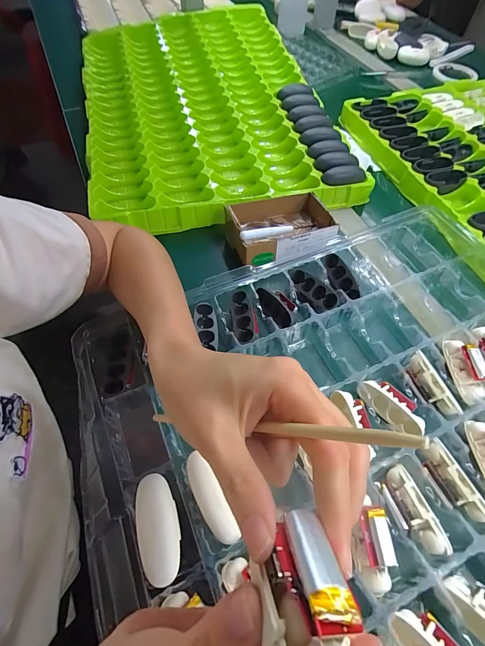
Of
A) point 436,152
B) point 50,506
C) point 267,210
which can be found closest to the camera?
point 50,506

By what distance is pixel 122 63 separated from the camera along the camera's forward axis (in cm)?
60.8

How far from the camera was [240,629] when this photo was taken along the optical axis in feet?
0.33

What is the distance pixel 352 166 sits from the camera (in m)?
0.46

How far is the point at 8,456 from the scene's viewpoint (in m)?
0.22

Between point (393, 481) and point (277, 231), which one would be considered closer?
point (393, 481)

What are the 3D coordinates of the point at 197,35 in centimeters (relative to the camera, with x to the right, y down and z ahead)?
(-8.7, -56.3, 63.3)

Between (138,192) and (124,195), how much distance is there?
0.02 meters

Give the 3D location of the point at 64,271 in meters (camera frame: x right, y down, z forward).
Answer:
(-0.138, -0.040, 0.251)

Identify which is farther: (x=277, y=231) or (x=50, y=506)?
(x=277, y=231)

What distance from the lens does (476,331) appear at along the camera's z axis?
336mm

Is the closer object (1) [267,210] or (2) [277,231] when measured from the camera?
(2) [277,231]

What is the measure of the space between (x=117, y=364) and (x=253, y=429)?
201 mm

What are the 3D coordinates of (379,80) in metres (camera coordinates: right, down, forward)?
(0.300, -0.531, 0.701)

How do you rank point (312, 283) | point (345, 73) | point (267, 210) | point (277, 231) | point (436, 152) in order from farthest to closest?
1. point (345, 73)
2. point (436, 152)
3. point (267, 210)
4. point (277, 231)
5. point (312, 283)

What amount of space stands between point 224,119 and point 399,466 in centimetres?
55.0

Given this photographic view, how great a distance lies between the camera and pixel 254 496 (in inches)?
4.60

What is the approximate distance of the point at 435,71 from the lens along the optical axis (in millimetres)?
726

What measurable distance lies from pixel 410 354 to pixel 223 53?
2.330ft

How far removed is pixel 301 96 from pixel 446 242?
0.33m

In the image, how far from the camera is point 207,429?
0.443ft

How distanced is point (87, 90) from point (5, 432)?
60.6 cm

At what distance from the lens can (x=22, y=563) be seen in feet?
0.81
